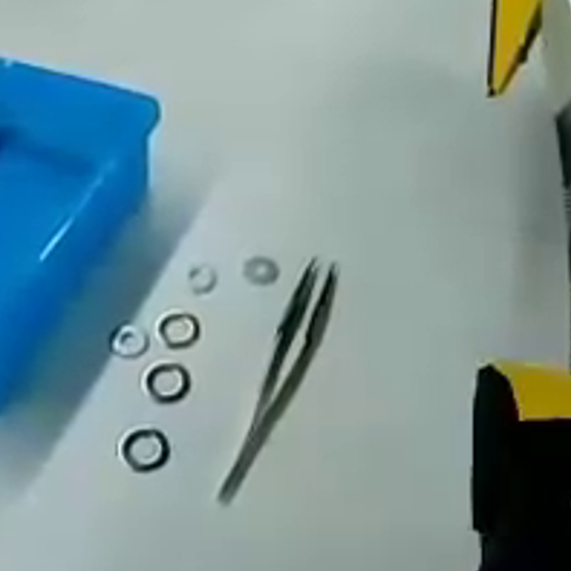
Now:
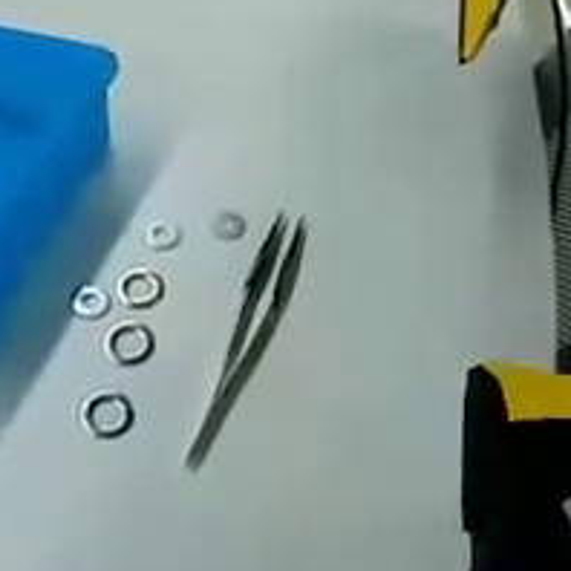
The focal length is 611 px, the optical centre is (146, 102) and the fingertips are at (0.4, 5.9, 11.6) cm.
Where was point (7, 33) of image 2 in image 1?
[50, 75]
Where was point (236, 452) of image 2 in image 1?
[265, 484]
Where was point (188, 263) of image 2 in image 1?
[223, 306]
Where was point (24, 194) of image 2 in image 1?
[64, 235]
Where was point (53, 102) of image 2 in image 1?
[94, 146]
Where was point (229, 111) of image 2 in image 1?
[264, 154]
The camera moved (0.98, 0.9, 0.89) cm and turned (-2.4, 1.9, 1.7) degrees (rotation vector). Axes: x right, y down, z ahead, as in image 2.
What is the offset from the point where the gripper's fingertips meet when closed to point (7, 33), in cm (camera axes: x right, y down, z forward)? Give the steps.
Same point in image 1: (50, 75)
Lens distortion: too large to triangulate
Depth ≈ 30.0 cm
Right of the camera ≈ -7.0 cm
Down from the camera ≈ -3.5 cm
From the fingertips = (right, down, depth) - fingertips = (-7.0, -3.5, 30.0) - (0.4, 5.9, 11.6) = (-7.4, -9.4, 18.4) cm
If I closed now, would that point be between the fingertips? no
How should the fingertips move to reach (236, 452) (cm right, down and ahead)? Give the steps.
Same point in image 1: (265, 484)
Lens distortion: too large to triangulate
Depth ≈ 18.6 cm
Right of the camera ≈ 3.1 cm
Down from the camera ≈ 12.2 cm
From the fingertips = (right, down, depth) - fingertips = (3.1, 12.2, 18.6) - (0.4, 5.9, 11.6) = (2.7, 6.3, 7.0) cm
If I closed now, would that point be between the fingertips? no
